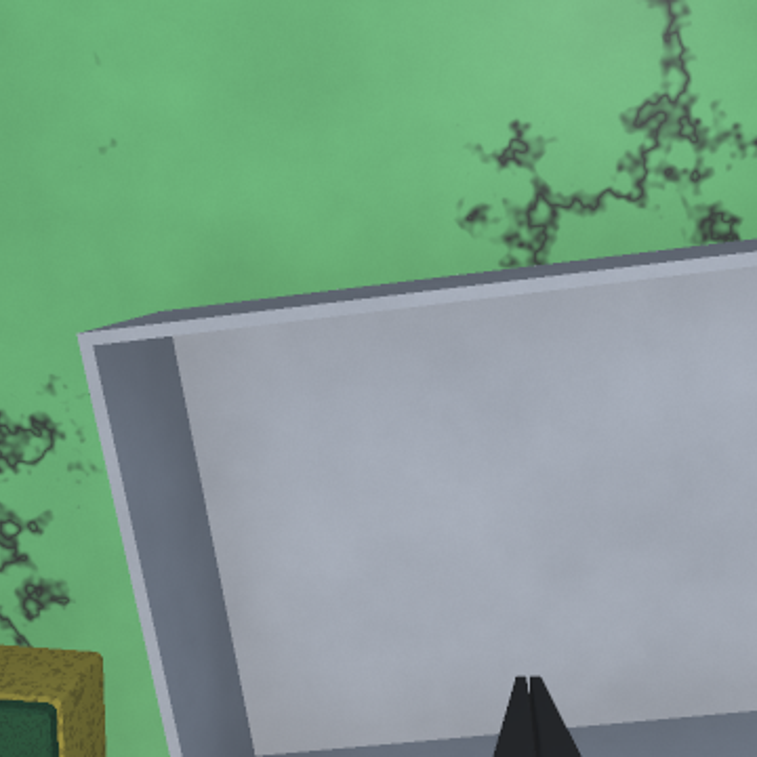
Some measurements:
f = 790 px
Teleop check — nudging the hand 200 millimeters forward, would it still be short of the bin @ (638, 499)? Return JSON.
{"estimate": false}
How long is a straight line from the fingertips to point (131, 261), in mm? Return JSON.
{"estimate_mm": 185}
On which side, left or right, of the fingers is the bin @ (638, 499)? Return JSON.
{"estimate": "right"}
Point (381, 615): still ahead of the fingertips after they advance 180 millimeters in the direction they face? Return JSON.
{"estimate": false}
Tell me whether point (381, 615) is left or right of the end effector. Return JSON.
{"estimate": "left"}
